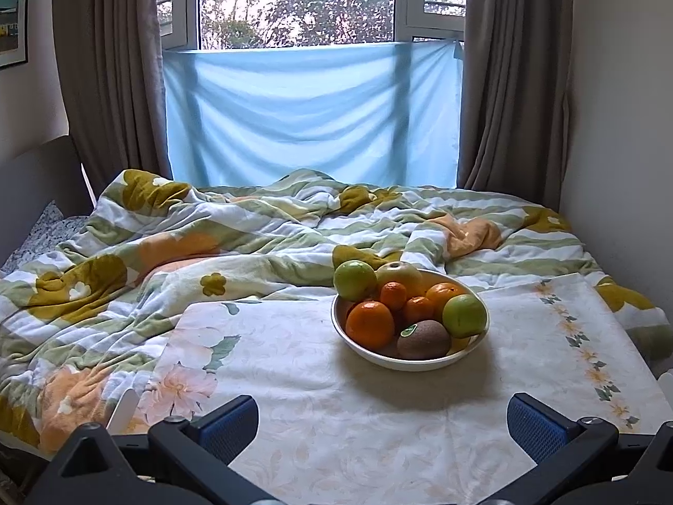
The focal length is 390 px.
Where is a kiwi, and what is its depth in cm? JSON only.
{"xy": [426, 340], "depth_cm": 42.6}
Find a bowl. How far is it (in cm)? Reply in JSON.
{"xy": [447, 360], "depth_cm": 41.0}
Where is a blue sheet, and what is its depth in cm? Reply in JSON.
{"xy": [357, 113], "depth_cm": 147.9}
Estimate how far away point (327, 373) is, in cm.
43.4
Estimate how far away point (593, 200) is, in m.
1.215
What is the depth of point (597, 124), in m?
1.102
